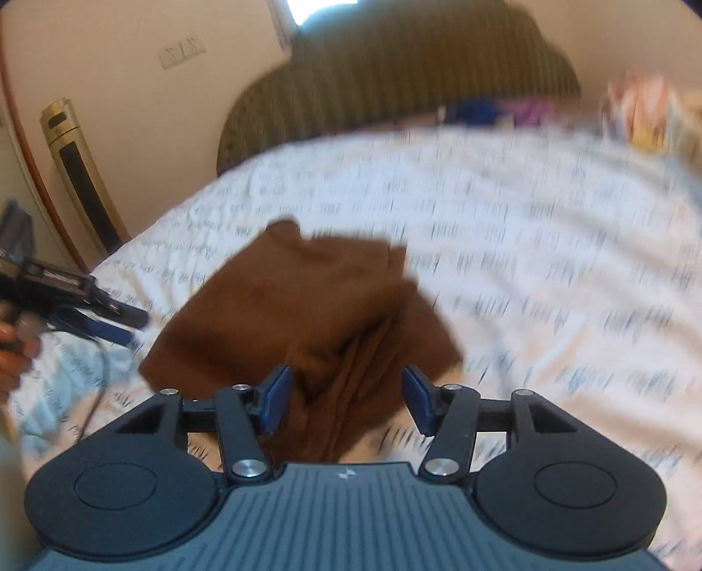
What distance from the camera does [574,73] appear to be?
1333 millimetres

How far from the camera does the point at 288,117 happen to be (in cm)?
108.0

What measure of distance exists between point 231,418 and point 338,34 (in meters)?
1.359

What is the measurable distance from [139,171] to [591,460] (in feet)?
4.423

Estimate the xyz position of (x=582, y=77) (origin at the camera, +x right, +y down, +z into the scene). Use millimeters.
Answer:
(1536, -1429, 1369)

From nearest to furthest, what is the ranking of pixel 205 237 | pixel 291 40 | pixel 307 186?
pixel 205 237, pixel 307 186, pixel 291 40

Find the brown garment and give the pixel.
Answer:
(303,303)

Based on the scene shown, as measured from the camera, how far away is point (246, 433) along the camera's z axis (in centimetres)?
7.0

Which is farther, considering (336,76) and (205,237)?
(336,76)

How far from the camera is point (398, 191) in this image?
0.491 metres

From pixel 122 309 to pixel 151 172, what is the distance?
3.516ft

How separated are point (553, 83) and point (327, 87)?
1.387m

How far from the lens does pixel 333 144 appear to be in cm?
73.2

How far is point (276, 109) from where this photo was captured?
105.0 centimetres

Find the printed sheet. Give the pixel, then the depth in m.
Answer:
(527, 246), 0.317 m

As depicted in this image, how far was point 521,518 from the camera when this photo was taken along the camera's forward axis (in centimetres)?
3.9

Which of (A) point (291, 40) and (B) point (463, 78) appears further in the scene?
(B) point (463, 78)

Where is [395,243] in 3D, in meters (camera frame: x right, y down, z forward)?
(0.055, -0.061, 0.376)

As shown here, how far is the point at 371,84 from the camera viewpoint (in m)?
1.104
